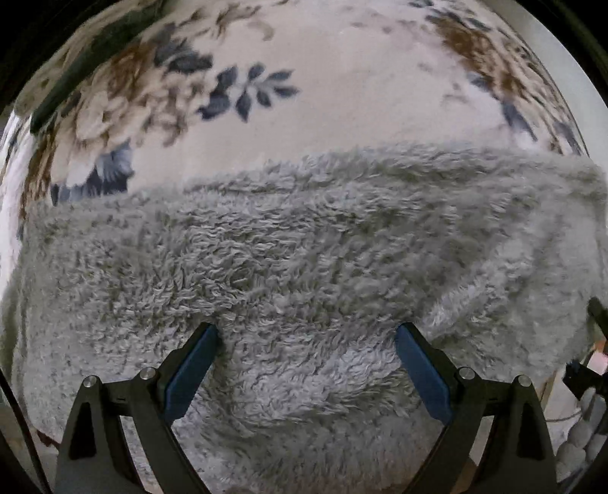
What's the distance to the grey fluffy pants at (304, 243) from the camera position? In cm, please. 10.1 centimeters
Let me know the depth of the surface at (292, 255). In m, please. 0.102 meters
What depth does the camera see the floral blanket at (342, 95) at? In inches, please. 4.4 inches
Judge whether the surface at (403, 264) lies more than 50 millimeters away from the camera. yes
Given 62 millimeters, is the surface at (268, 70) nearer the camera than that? no
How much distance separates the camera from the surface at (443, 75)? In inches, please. 4.4 inches
